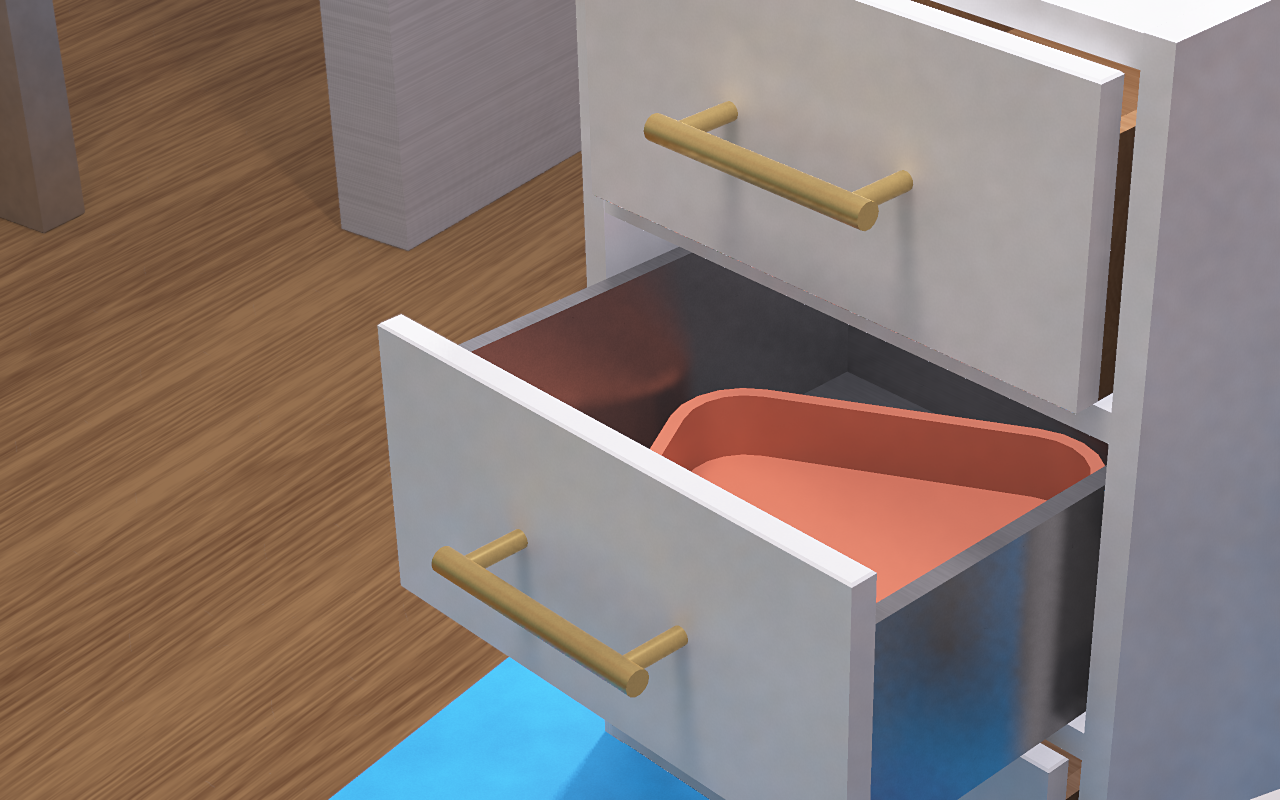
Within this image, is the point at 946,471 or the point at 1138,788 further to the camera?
the point at 946,471

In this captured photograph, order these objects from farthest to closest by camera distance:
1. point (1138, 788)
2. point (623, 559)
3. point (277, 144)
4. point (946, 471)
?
point (277, 144)
point (946, 471)
point (1138, 788)
point (623, 559)

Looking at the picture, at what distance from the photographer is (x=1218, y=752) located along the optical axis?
3.189 ft

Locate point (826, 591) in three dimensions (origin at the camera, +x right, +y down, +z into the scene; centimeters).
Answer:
(6.1, 6.3, 79.6)

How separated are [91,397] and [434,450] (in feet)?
6.167

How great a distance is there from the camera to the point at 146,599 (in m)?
2.403

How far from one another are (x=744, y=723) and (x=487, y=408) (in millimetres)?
154

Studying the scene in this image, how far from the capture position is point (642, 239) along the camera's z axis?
3.424 ft

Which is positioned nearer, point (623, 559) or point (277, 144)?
point (623, 559)

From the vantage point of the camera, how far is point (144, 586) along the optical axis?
7.949 ft

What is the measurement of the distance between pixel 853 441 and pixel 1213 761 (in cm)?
20.6

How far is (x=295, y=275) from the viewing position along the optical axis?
2.997 metres

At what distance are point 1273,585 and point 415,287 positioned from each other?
82.14 inches

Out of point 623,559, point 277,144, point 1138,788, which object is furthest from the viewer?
point 277,144

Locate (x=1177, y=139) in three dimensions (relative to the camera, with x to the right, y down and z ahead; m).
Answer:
(0.173, -0.084, 0.787)

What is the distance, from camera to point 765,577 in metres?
0.818

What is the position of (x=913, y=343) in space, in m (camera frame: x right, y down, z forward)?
(0.102, -0.021, 0.908)

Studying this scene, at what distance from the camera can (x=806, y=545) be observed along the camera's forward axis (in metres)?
0.806

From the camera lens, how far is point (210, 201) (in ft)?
10.449

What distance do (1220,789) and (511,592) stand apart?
0.311 metres

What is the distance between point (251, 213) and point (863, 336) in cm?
211.7

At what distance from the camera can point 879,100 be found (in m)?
0.858
